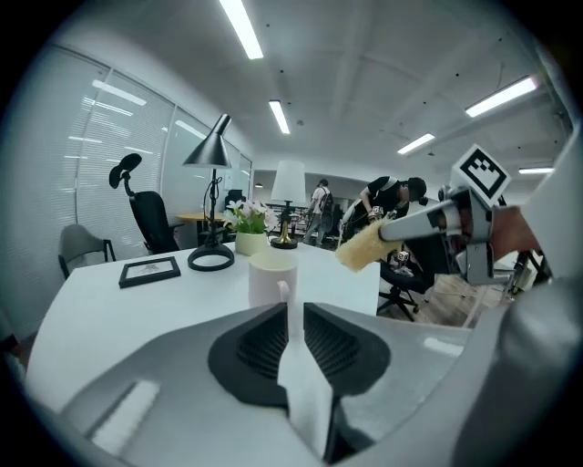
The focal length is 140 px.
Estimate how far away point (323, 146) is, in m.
3.666
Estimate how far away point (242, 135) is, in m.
3.159
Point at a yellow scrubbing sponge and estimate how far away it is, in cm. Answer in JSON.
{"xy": [365, 247], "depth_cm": 18.4}
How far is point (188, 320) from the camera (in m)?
0.165
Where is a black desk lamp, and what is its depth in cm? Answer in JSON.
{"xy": [209, 154], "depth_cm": 29.4}
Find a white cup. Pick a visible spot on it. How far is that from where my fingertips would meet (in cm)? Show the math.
Where the fingertips would meet: at (302, 297), depth: about 11.0 cm
White cup: at (271, 266), depth: about 18.8 cm
Ahead = object depth - fingertip depth = 18.8 - 11.0 = 7.8 cm
Right of the fingertips: about -3.7 cm
Down from the fingertips: about -0.8 cm
Distance = sqrt(ahead^2 + right^2 + down^2) = sqrt(7.8^2 + (-3.7)^2 + (-0.8)^2) = 8.7 cm
